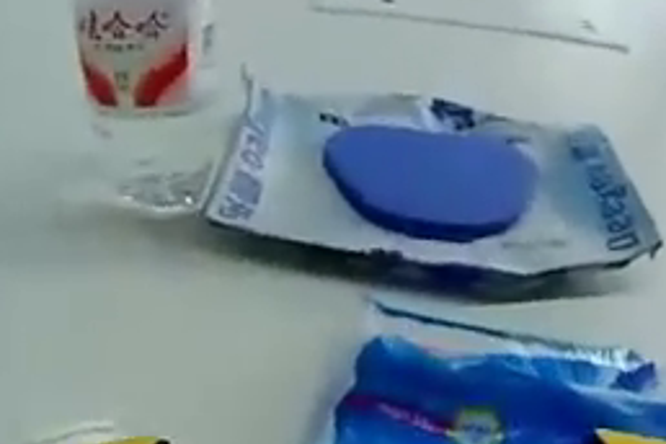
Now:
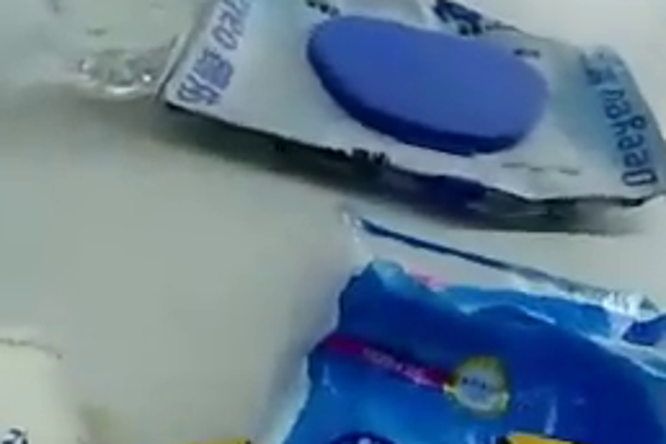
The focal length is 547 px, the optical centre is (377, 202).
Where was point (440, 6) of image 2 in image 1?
[436, 106]
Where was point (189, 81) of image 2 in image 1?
[227, 201]
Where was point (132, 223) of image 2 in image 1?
[189, 322]
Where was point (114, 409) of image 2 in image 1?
out of view
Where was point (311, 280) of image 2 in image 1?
[343, 360]
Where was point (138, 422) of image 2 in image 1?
out of view
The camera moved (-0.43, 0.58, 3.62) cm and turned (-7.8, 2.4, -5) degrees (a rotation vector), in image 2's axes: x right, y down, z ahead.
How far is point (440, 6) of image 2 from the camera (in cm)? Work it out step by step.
Same point in image 1: (436, 106)
Lens distortion: too large to triangulate
Estimated depth ≈ 27.1 cm
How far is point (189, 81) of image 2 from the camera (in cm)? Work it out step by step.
Same point in image 1: (227, 201)
Lens distortion: too large to triangulate
Estimated depth ≈ 18.7 cm
